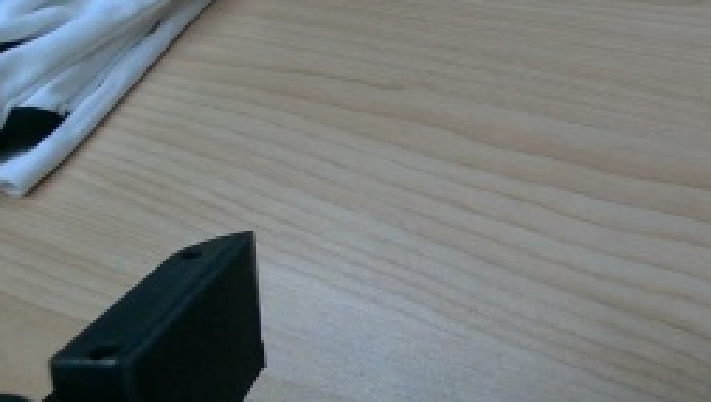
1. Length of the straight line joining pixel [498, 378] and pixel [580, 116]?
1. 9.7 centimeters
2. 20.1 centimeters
1
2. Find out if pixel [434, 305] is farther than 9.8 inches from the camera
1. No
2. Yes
1
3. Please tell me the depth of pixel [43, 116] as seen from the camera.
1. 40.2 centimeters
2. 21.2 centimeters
2
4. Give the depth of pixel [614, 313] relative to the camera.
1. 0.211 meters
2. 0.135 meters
2
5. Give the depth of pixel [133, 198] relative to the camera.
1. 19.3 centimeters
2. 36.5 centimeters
1
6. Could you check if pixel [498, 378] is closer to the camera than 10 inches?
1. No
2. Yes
2
